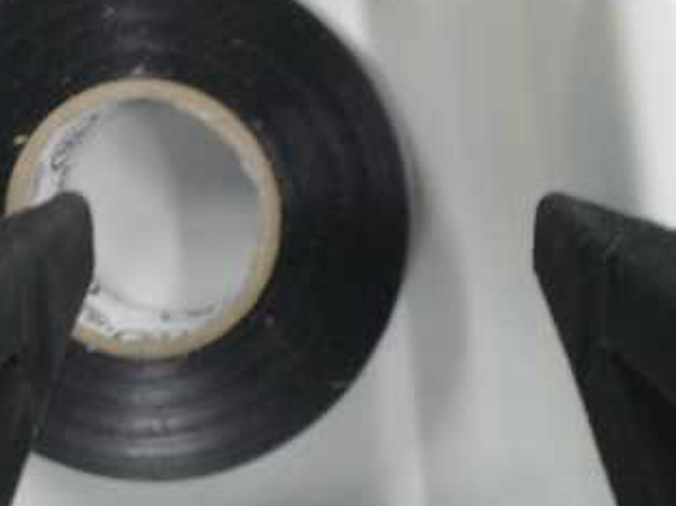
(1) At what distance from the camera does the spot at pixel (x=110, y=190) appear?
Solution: ~7.9 inches
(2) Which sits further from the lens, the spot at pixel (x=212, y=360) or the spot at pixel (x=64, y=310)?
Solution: the spot at pixel (x=212, y=360)
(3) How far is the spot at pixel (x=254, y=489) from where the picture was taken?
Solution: ~8.0 inches
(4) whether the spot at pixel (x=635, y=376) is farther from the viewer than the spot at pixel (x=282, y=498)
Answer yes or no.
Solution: no
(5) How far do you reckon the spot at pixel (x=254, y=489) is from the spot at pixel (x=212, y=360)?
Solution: ~1.0 inches
